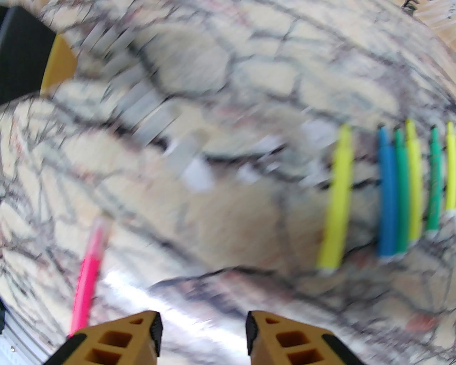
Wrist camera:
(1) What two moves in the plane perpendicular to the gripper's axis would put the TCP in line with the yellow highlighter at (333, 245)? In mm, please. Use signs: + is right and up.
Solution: (91, -24)
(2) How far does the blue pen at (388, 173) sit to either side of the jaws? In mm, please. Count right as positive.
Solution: 151
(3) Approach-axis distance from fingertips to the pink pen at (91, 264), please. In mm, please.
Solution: 68
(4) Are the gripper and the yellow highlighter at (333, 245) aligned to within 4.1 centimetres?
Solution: no
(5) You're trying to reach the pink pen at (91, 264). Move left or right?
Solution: left
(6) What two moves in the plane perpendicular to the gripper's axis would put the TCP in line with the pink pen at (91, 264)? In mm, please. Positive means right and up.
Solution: (-98, -55)
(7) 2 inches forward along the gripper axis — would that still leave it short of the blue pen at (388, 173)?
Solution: yes
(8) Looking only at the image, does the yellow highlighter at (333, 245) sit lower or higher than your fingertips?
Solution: higher
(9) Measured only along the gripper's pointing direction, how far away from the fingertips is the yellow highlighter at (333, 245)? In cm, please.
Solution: 5.7
